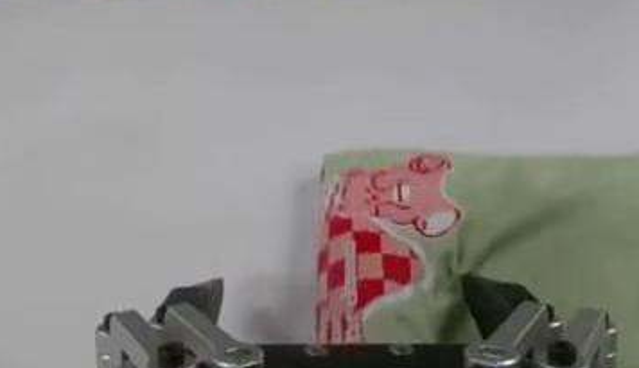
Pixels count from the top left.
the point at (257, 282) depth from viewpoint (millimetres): 263
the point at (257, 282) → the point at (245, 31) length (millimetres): 238
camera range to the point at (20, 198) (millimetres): 296
